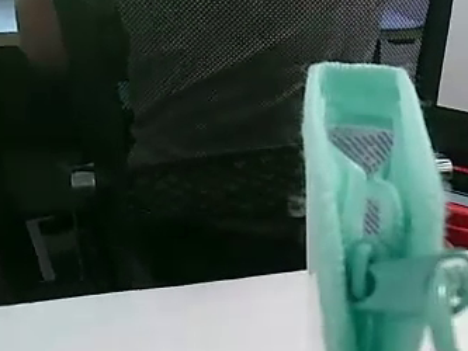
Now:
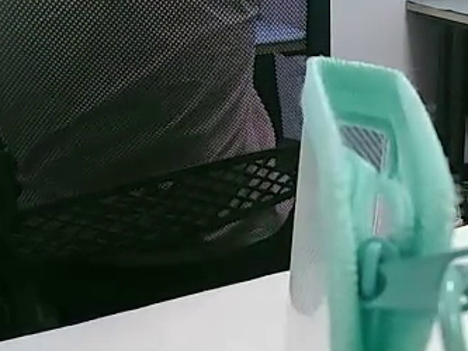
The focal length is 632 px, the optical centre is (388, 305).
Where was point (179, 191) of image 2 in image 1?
[280, 166]
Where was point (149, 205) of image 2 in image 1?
[251, 176]
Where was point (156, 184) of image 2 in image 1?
[260, 157]
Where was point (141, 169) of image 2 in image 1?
[247, 140]
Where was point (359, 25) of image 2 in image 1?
out of view
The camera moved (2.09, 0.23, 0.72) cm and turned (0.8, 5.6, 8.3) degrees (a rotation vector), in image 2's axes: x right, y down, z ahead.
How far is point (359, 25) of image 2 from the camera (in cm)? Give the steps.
Same point in image 1: out of view, so can't triangulate
Depth by eye ≈ 243.2 cm
